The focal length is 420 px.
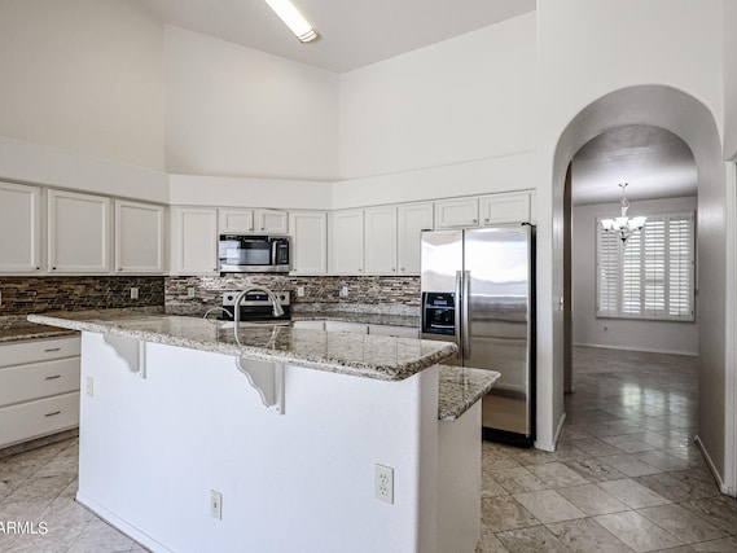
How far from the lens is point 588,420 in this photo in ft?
13.3

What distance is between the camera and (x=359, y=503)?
4.54 ft

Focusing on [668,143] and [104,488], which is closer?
[104,488]

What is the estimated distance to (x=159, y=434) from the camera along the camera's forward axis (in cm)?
203

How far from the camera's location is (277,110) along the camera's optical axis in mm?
5330

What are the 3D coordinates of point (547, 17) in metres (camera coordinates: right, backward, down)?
(1.42, -3.32, -2.06)

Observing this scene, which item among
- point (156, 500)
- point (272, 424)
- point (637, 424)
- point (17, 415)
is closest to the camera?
point (272, 424)

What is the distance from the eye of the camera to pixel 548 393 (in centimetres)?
330

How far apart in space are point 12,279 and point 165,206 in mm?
1532

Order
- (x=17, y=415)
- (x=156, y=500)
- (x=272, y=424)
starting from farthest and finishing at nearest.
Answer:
(x=17, y=415) > (x=156, y=500) > (x=272, y=424)

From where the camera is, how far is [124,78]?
4.39m

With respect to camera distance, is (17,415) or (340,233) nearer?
(17,415)

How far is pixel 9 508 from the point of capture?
2.44m

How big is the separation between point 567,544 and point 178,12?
576 centimetres

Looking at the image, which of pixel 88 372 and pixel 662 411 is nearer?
pixel 88 372

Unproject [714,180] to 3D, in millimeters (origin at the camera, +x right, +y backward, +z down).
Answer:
(2375, -2867, -658)

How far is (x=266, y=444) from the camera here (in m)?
1.63

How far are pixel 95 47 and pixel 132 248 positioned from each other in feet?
6.56

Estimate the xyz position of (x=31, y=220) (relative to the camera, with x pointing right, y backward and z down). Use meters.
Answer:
(-2.83, -3.52, -0.47)

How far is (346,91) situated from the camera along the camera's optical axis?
18.1 ft

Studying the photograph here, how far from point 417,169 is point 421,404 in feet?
12.9

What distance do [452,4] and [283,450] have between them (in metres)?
4.41

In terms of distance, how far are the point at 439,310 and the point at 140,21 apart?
4399 millimetres
